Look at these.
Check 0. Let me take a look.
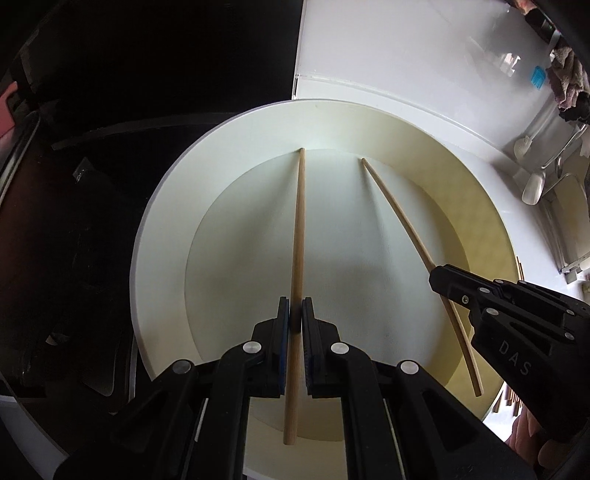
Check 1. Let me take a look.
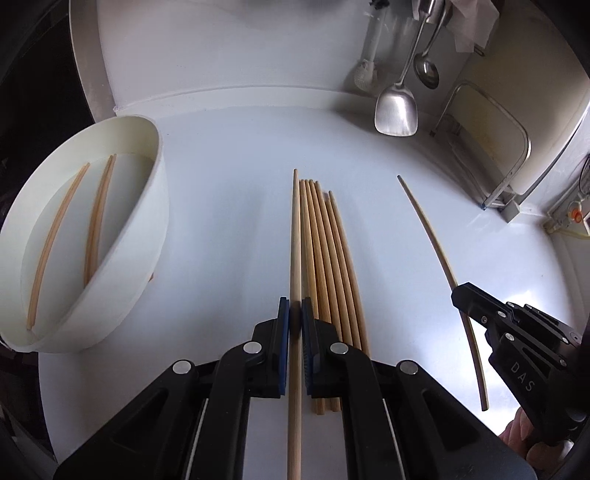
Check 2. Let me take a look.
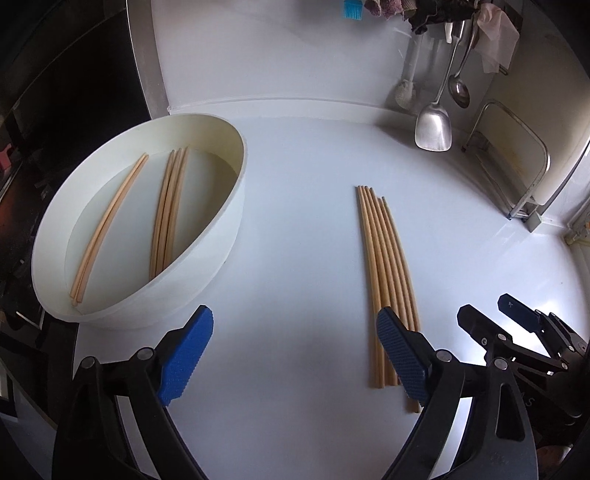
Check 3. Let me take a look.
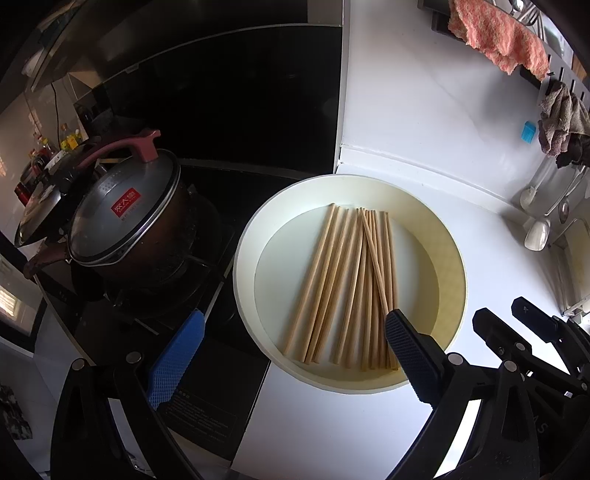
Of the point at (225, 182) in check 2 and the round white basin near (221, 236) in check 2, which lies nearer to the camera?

the round white basin near (221, 236) in check 2

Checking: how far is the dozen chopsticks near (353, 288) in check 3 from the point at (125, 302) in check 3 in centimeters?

33.0 cm

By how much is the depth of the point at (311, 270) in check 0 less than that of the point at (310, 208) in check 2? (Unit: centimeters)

9.7 cm

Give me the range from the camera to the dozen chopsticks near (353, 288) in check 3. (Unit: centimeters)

28.1 cm

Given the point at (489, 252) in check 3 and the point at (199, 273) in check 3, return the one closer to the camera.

the point at (199, 273) in check 3

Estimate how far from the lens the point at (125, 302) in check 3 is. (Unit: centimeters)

26.3 cm

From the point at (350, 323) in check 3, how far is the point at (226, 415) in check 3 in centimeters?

20.2 cm

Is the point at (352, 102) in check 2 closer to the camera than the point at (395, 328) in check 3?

no

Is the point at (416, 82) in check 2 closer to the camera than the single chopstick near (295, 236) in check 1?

no

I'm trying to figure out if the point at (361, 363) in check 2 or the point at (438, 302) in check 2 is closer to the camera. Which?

the point at (361, 363) in check 2

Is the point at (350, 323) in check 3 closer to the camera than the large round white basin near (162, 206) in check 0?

no

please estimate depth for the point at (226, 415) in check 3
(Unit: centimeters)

22.2 cm

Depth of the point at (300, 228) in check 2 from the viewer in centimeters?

24.7 cm

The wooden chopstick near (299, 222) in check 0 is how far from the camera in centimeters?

16.2 cm

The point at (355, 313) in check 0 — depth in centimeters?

15.6 cm

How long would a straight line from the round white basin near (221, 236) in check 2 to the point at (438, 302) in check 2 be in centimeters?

22.3 cm

